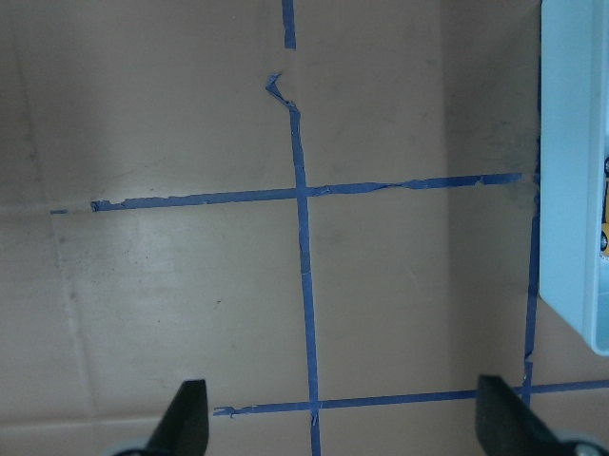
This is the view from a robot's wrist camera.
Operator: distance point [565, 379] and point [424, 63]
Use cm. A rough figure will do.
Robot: My estimate is 38 centimeters.
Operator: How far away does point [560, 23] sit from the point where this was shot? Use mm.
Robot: 372 millimeters or so.
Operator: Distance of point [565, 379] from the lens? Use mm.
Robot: Roughly 491 millimeters from the viewpoint.
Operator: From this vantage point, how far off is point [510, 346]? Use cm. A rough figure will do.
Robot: Somewhere near 48 centimeters.
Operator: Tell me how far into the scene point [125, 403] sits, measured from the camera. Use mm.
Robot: Somewhere near 488 millimeters.
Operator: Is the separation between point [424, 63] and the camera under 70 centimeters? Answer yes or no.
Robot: Yes.
